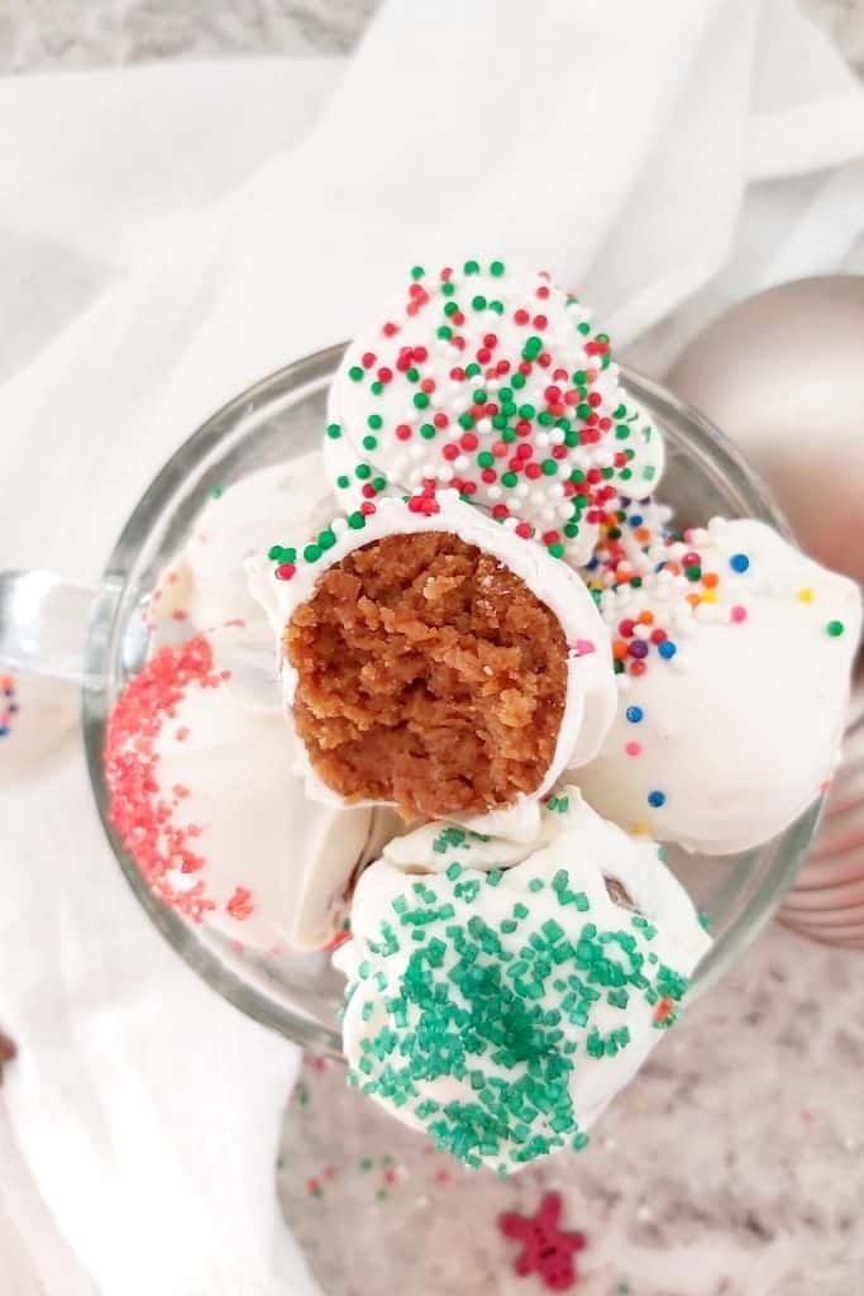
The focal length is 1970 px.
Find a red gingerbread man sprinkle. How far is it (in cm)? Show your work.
Pixel: (544, 1244)
Endpoints: (530, 1216), (568, 1290)
Size in the image = √((568 − 530)² + (1290 − 1216)²) = 83 px
Real size ≈ 1.1 cm
Distance = focal length × real size ÷ size in the image = 1970 × 1.1 ÷ 83 = 26.1 cm
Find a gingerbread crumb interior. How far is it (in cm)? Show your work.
Pixel: (428, 677)
Endpoints: (334, 565), (521, 791)
Size in the image = √((521 − 334)² + (791 − 565)²) = 293 px
Real size ≈ 2.7 cm
Distance = focal length × real size ÷ size in the image = 1970 × 2.7 ÷ 293 = 18.2 cm
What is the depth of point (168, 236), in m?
0.266
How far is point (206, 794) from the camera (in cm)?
20.6
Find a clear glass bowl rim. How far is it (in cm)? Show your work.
Pixel: (113, 629)
Endpoints: (82, 722), (787, 530)
Size in the image = √((787 − 82)² + (722 − 530)²) = 731 px
Real size ≈ 8.6 cm
Distance = focal length × real size ÷ size in the image = 1970 × 8.6 ÷ 731 = 23.2 cm
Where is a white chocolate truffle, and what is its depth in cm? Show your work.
Pixel: (514, 980)
Endpoints: (371, 1096), (658, 858)
Size in the image = √((658 − 371)² + (1096 − 858)²) = 373 px
Real size ≈ 3.6 cm
Distance = focal length × real size ÷ size in the image = 1970 × 3.6 ÷ 373 = 19.0 cm
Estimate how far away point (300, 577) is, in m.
0.177
